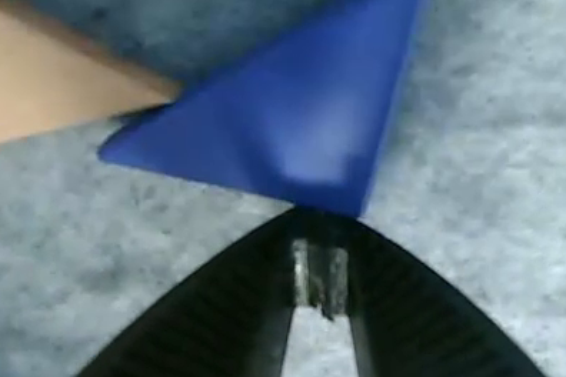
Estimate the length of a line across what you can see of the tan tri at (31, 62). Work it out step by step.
True span ≈ 2.2 cm
Opposite edges: (17, 1), (47, 131)
Apparent span = √((47 − 17)² + (131 − 1)²) = 133 px
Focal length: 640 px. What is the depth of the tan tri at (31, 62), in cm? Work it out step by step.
Depth = focal length × true span ÷ apparent span = 640 × 2.2 ÷ 133 = 10.6 cm
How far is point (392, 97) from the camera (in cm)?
10.7
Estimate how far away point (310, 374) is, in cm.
14.0
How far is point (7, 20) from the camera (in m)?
0.100
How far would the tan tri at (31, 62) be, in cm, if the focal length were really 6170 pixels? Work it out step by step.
Depth = focal length × true span ÷ apparent span = 6170 × 2.2 ÷ 133 = 102.1 cm
